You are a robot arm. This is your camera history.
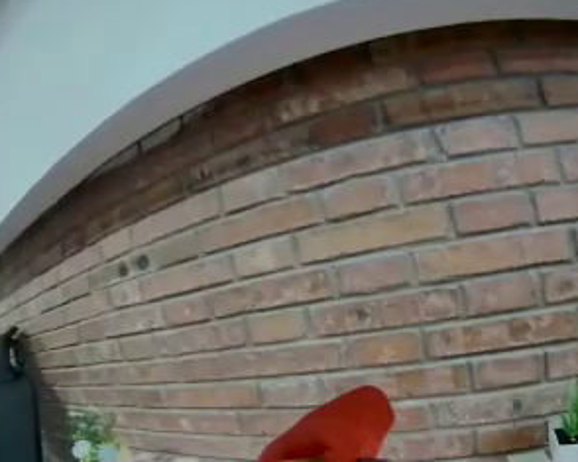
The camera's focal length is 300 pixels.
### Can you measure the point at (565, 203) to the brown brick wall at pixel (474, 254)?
About 16.1 centimeters

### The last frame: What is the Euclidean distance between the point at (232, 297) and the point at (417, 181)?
About 36.0 centimeters

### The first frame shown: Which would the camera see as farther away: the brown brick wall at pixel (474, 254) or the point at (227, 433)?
The point at (227, 433)

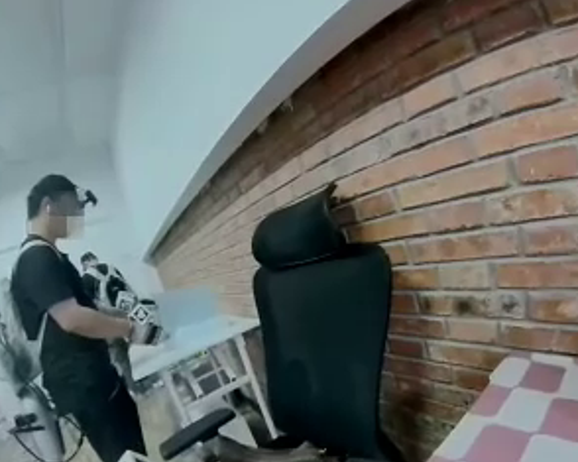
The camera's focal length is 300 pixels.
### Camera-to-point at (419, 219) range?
About 58.0 centimeters

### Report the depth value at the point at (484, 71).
About 42.5 centimeters

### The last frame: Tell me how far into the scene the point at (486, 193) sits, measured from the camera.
About 45.7 centimeters

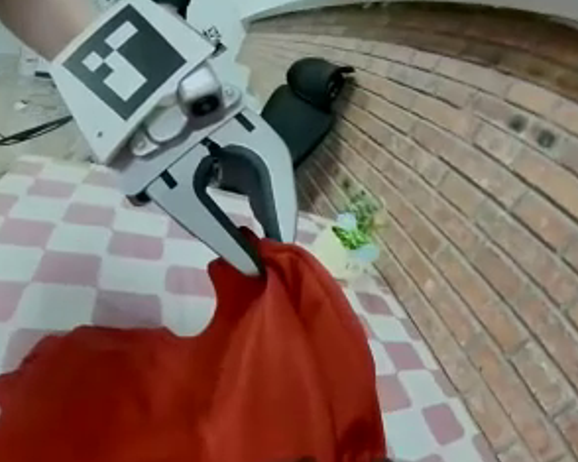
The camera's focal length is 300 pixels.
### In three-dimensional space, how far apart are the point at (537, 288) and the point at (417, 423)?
About 29.2 centimeters

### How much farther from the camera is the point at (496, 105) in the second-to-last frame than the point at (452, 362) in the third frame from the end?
5.8 centimeters

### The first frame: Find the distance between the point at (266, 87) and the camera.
About 53.6 centimeters

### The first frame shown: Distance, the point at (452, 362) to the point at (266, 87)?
About 55.3 centimeters

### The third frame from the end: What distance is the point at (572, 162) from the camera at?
About 32.7 centimeters

